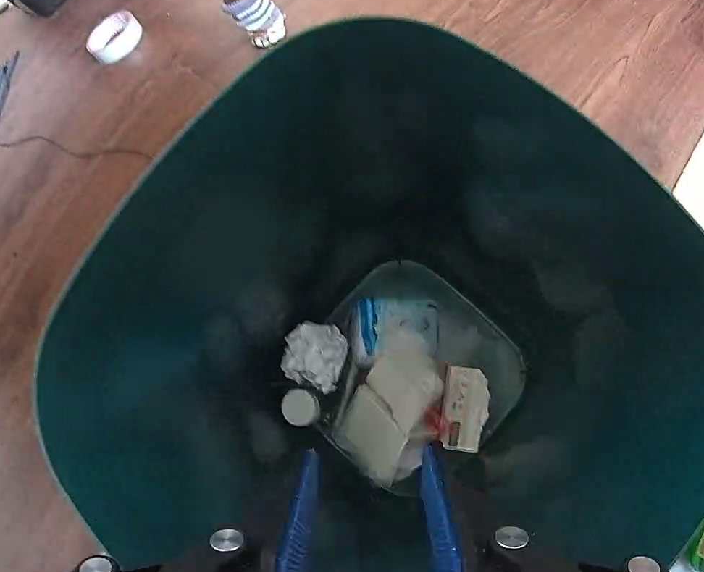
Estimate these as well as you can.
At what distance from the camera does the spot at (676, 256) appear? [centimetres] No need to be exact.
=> About 13 cm
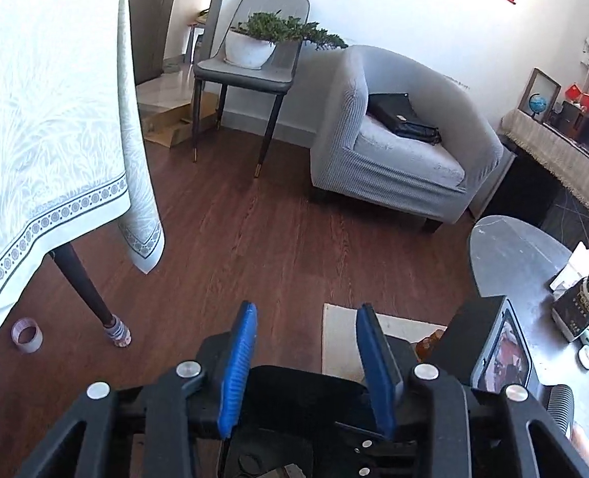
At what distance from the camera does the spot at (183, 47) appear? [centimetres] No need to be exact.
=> About 256 cm
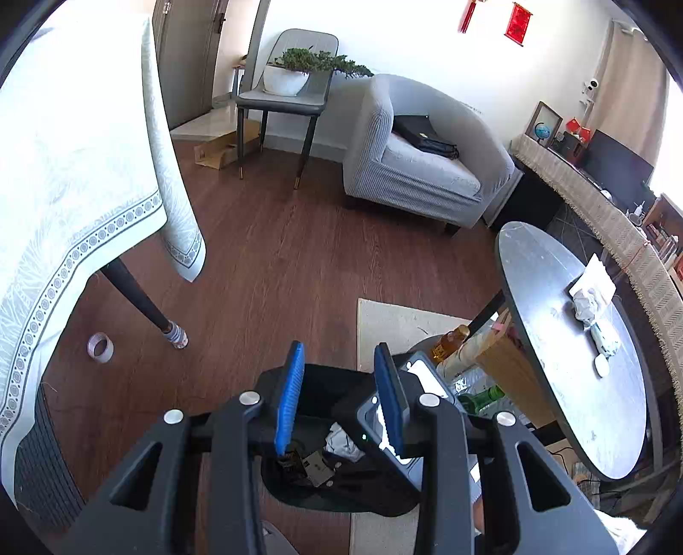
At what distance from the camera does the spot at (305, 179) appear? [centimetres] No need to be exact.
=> About 132 cm
